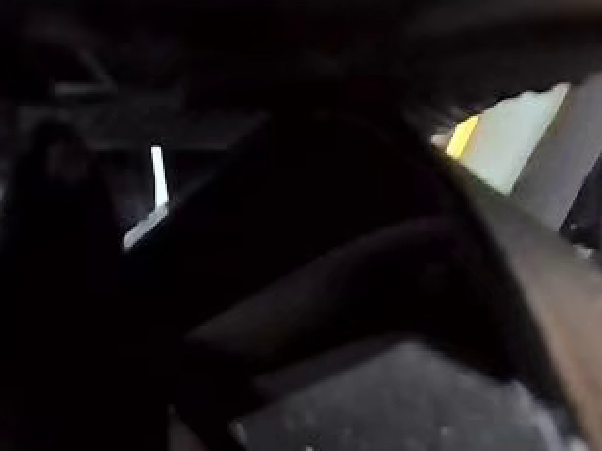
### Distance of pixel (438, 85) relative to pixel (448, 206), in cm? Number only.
1.3

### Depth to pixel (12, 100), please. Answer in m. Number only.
0.058

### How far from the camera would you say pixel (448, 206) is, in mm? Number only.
65

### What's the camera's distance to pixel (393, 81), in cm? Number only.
6.6

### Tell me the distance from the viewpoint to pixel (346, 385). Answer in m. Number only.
0.066

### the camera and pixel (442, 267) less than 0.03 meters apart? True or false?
false

